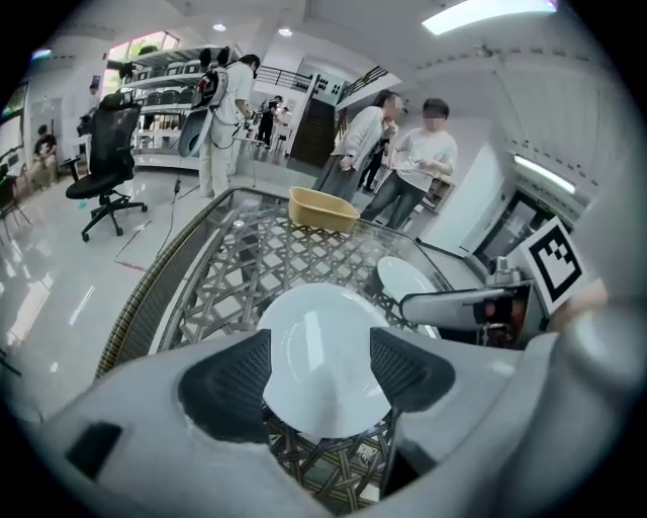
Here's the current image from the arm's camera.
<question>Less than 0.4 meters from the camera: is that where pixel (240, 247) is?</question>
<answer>yep</answer>
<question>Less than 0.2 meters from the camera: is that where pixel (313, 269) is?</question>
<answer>nope</answer>
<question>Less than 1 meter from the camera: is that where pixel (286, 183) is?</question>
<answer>nope</answer>
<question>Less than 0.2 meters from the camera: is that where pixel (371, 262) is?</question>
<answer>nope</answer>
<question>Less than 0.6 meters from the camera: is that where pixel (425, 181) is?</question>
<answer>nope</answer>
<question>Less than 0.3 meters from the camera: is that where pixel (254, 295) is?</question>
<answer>yep</answer>
